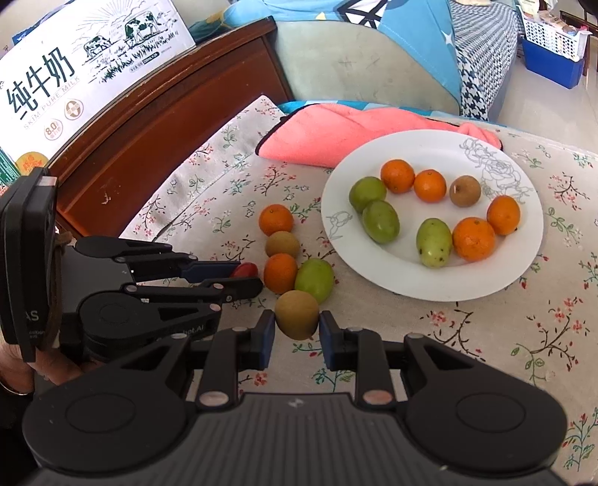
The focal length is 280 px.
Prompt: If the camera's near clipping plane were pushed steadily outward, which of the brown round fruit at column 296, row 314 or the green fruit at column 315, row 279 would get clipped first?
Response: the brown round fruit

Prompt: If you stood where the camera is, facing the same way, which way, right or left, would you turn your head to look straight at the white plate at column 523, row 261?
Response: right

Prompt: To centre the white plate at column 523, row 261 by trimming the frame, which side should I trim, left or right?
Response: left

